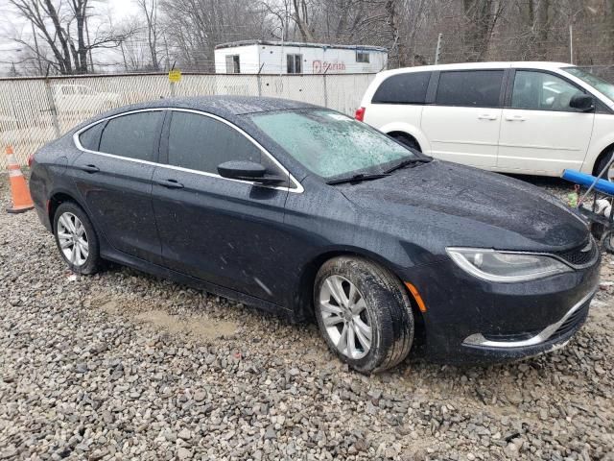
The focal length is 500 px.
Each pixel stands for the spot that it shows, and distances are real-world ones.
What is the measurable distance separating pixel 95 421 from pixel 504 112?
604 cm

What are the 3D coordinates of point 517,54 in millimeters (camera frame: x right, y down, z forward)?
(6328, -5290, 15141)

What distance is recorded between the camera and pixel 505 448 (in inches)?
93.7

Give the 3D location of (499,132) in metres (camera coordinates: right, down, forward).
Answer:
(2.57, -1.31, 6.73)

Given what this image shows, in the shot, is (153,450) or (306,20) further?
(306,20)

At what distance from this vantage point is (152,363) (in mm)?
3182

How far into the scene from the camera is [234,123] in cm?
338

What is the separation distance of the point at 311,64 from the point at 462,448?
64.5 ft

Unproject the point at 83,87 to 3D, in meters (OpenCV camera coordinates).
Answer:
(-4.80, -3.07, 10.84)

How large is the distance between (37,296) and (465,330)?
3.51m

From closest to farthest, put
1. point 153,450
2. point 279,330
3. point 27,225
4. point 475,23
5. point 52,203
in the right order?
point 153,450
point 279,330
point 52,203
point 27,225
point 475,23

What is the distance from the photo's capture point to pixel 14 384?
3.05 meters

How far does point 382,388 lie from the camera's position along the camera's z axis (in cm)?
283

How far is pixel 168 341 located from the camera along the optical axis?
343cm

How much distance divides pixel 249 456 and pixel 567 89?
6020 millimetres

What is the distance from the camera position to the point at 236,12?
130 feet

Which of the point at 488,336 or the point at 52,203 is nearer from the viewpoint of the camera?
the point at 488,336

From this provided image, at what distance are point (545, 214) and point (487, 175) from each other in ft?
2.43

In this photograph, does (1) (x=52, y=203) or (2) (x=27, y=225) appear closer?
(1) (x=52, y=203)

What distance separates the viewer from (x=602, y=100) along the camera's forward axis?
20.1 feet

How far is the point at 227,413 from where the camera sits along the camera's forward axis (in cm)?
270

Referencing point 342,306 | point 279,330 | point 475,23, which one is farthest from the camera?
point 475,23

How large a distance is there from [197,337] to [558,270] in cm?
229
